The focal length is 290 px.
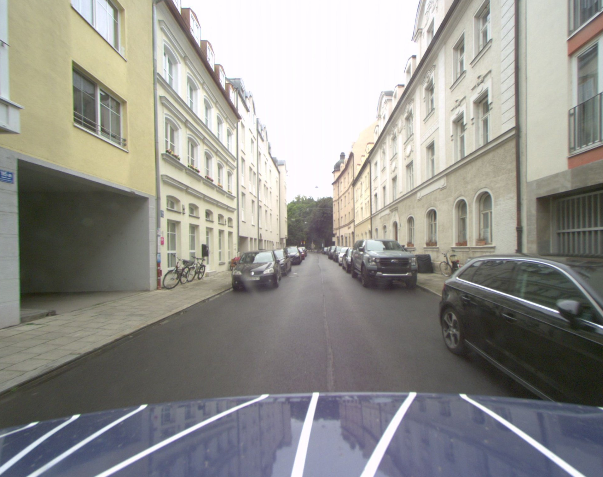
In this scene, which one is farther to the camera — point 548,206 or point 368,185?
point 368,185

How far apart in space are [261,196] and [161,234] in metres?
19.8

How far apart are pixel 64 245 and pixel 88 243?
77cm

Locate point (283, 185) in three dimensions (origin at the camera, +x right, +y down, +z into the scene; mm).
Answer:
(-2544, -8019, 44182)

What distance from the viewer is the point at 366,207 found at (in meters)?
34.7

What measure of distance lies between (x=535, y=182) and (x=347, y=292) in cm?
624

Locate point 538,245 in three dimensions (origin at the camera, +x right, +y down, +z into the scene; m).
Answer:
(6.37, 0.18, 7.36)

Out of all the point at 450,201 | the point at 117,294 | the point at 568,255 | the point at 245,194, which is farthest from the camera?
the point at 245,194

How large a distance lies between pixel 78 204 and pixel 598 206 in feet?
47.5

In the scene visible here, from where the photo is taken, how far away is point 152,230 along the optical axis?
10.0 metres

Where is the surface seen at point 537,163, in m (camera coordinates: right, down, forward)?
(6.30, -1.99, 7.39)

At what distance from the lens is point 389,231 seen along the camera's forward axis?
76.2ft

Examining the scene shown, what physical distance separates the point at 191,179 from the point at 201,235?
266 centimetres

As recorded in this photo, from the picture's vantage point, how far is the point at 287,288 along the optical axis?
37.3ft

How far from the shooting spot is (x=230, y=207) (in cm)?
1923

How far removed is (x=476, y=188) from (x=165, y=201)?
11634 millimetres

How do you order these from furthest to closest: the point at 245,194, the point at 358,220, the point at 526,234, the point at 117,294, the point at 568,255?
the point at 358,220, the point at 245,194, the point at 117,294, the point at 526,234, the point at 568,255

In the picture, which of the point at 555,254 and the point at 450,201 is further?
the point at 450,201

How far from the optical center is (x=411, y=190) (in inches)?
737

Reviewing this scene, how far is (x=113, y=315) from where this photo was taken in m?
7.14

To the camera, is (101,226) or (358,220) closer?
(101,226)

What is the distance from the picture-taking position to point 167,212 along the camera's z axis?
36.6 feet

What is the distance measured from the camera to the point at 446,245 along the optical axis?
12.8 m
